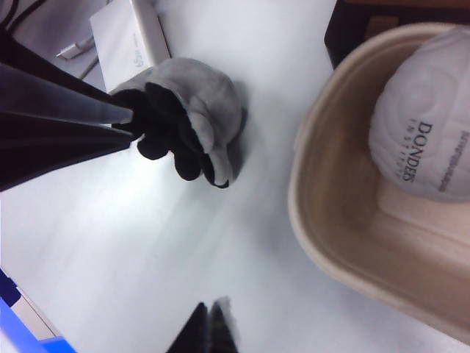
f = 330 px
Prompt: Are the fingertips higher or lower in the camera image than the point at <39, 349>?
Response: The fingertips are higher in the camera image.

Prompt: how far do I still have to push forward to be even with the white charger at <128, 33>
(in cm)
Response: It's 19 cm.

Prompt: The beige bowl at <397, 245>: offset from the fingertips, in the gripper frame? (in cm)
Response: Move the gripper 9 cm right, 4 cm down and 7 cm forward.

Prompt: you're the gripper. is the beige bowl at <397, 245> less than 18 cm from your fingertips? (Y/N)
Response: Y

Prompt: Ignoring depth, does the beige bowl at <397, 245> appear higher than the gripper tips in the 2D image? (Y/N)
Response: Y.

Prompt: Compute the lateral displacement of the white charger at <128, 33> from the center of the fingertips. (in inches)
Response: Maybe 3 in left.

